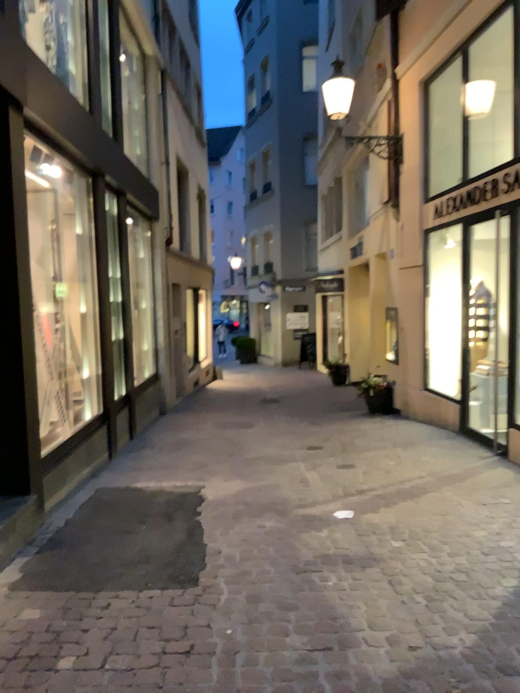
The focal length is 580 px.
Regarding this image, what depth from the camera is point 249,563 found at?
3.37 metres

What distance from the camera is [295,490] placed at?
482cm

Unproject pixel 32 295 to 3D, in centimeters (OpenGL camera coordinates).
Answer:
(-154, 30, -396)

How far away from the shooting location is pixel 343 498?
461 cm

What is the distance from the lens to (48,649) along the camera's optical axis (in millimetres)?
2469

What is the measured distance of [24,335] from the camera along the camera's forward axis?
3.87 m

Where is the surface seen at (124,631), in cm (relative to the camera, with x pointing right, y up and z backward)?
(-61, -132, -264)

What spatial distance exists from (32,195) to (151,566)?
8.53ft

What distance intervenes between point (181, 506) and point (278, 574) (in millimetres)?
1397

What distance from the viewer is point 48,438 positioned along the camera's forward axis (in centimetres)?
448

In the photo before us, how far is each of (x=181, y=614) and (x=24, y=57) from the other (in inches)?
133

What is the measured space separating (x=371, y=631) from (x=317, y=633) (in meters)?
0.25

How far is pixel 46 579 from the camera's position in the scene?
3195 millimetres

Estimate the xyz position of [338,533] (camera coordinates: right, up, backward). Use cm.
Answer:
(53, -128, -385)

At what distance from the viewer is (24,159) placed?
3.85 metres

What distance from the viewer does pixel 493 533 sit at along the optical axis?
3809 mm
